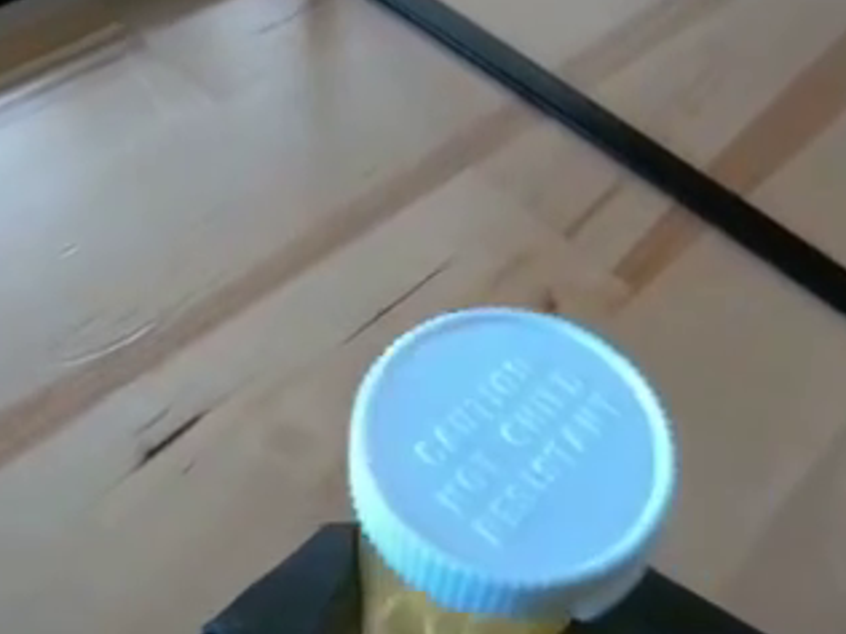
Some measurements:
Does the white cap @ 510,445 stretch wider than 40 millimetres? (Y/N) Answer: N.
